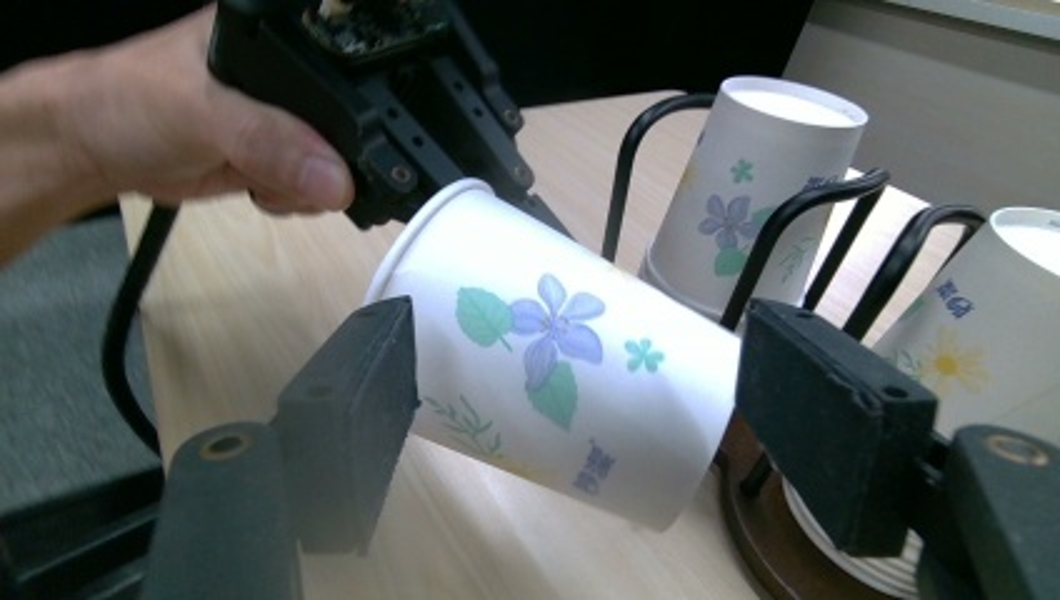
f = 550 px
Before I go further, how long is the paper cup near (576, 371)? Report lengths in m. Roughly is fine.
0.08 m
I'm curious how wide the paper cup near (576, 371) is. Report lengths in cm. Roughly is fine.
6 cm
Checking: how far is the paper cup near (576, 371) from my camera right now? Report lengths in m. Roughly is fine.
0.12 m
